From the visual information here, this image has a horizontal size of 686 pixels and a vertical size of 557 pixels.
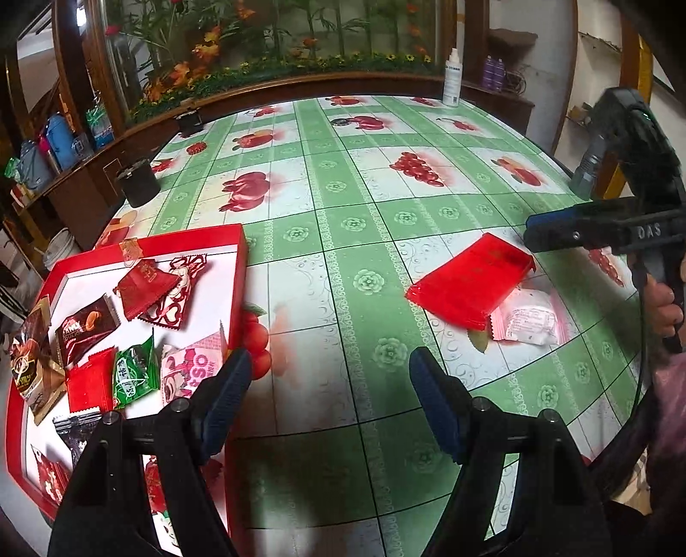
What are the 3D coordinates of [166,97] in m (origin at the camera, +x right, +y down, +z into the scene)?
(-0.804, -0.903, 0.880)

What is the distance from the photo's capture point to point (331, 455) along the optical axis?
12.3 cm

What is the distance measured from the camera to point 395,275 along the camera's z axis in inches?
7.81

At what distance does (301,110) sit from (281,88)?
0.718 meters

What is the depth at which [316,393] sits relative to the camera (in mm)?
148

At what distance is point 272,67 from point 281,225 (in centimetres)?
123.6

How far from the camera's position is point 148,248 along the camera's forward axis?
20.7 cm

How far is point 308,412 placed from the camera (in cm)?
14.0

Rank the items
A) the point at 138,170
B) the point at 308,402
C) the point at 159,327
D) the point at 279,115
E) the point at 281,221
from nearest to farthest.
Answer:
the point at 308,402 < the point at 159,327 < the point at 281,221 < the point at 138,170 < the point at 279,115

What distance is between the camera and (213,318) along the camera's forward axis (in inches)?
7.01

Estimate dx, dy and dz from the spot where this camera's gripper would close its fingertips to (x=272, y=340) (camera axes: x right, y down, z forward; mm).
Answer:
(-39, 5, 40)

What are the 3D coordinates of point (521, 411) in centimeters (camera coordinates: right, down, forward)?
(12.5, 8.5, 12.3)

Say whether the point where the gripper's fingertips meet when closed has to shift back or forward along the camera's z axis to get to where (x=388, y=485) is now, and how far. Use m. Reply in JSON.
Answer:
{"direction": "back", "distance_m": 0.021}

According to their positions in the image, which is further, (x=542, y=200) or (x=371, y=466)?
(x=542, y=200)

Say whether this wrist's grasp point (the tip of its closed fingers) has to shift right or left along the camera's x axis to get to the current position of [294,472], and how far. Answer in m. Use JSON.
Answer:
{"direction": "left", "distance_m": 0.019}

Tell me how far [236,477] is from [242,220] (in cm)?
22.7

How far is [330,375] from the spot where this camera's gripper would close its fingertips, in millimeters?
32

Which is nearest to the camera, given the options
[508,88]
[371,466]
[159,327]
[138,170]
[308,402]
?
[371,466]

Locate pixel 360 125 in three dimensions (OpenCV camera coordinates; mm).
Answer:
(54, -279, 415)

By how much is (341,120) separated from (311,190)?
0.851ft

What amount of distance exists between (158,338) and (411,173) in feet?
1.035

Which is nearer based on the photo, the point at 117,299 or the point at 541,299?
the point at 541,299

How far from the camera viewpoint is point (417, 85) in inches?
41.51

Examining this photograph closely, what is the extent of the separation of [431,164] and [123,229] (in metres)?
0.429

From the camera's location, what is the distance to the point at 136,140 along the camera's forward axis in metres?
0.946

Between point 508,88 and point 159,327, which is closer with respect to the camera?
point 159,327

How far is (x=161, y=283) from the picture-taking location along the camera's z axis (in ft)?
0.570
